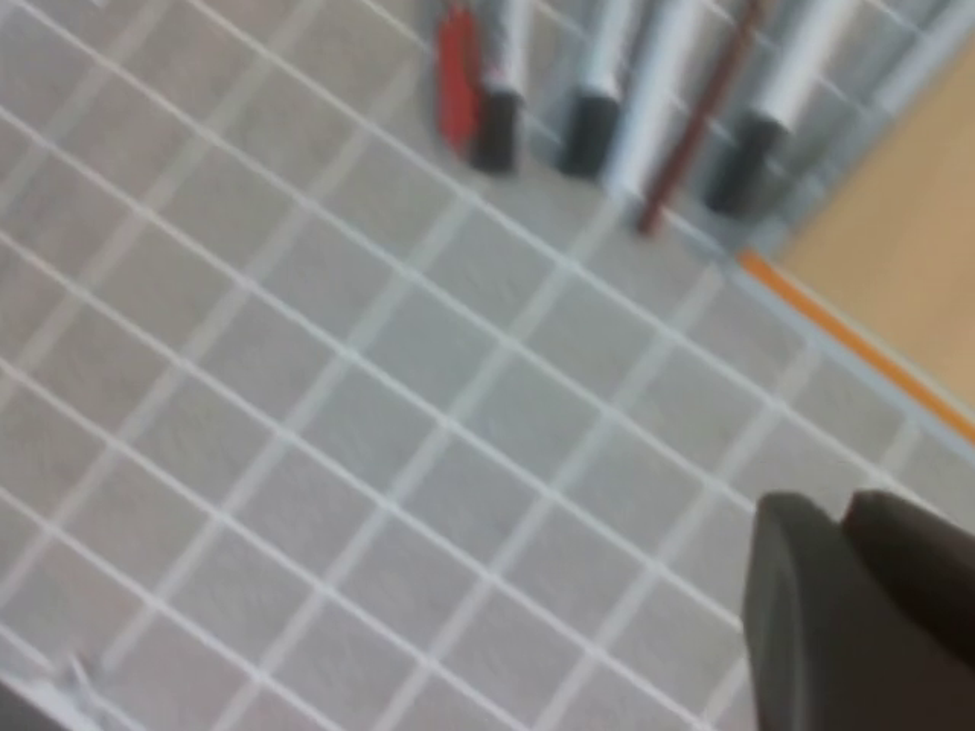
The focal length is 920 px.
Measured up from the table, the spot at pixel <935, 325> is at 3 cm.
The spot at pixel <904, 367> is 2 cm above the table.
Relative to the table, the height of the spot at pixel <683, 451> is 0 cm.
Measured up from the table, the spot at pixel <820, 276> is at 2 cm.
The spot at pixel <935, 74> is 2 cm above the table.
